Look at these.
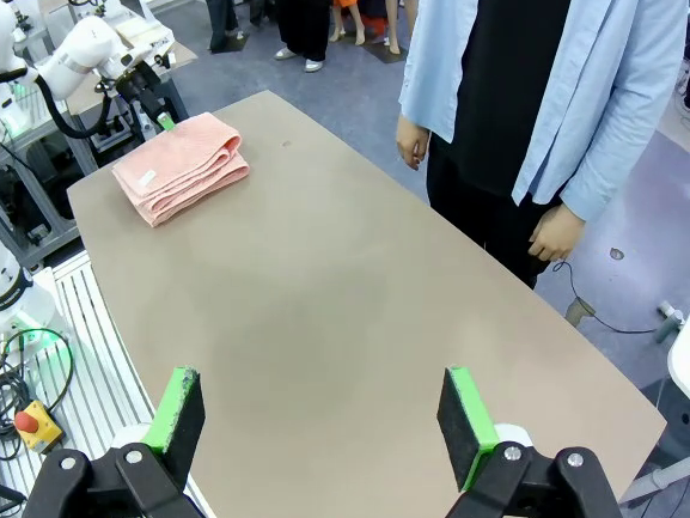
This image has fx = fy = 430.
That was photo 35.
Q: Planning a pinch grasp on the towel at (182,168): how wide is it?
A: It's about 270 millimeters across.
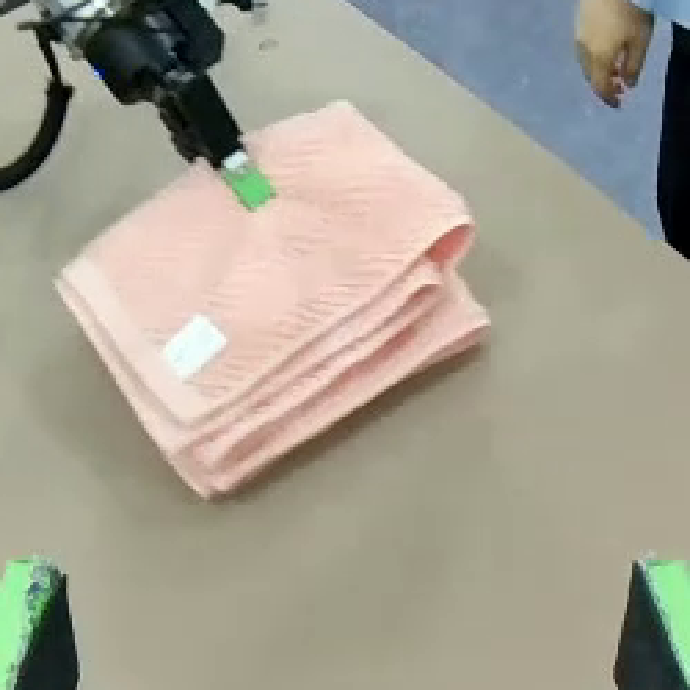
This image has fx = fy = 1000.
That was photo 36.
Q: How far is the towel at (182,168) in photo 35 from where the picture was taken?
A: Maybe 843 millimeters.
